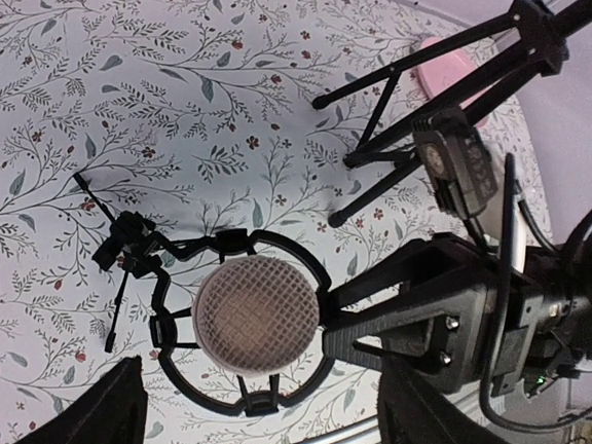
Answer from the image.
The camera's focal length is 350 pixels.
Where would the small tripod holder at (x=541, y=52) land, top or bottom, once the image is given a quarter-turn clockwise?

bottom

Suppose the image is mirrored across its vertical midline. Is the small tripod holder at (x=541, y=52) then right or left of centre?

left

